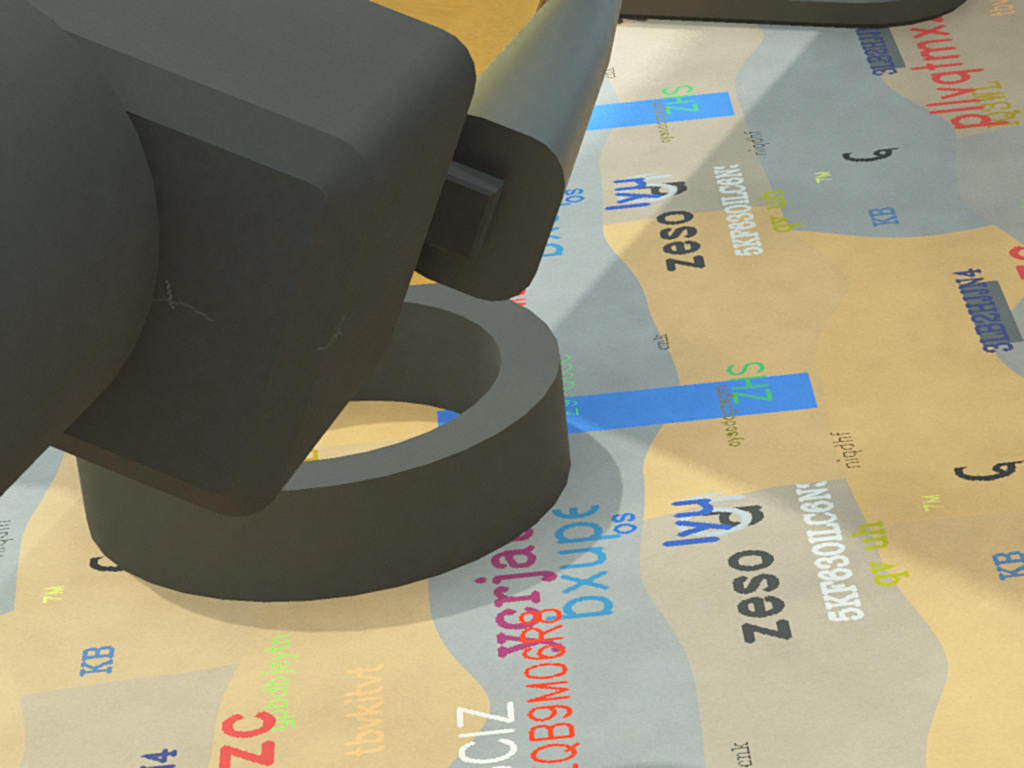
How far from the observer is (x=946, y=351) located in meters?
0.722

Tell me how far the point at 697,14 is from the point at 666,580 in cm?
31.3

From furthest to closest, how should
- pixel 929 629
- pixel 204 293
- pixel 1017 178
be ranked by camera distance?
pixel 1017 178 → pixel 929 629 → pixel 204 293

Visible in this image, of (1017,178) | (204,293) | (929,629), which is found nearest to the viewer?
(204,293)

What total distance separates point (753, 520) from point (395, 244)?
285 mm

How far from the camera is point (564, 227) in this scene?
804mm

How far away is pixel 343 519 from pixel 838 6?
0.316 m

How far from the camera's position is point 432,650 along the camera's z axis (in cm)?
62.7

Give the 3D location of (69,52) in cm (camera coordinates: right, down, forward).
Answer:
(-4.6, -3.4, 34.9)

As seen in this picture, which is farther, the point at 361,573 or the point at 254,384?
the point at 361,573

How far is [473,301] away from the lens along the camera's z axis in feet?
2.330

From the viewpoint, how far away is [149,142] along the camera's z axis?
357 millimetres

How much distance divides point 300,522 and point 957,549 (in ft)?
0.409

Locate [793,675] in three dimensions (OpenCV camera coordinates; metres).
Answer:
(0.050, 0.052, 0.607)

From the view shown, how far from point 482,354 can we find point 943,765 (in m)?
0.166

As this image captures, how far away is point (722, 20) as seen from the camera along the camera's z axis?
0.922 m

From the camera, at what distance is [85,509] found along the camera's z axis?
2.245 feet

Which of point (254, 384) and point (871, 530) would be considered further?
point (871, 530)

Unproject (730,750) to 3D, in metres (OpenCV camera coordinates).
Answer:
(0.038, 0.063, 0.586)

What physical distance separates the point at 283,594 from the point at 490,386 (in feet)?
0.254

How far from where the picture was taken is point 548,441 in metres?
0.670

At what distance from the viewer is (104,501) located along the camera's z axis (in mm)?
665
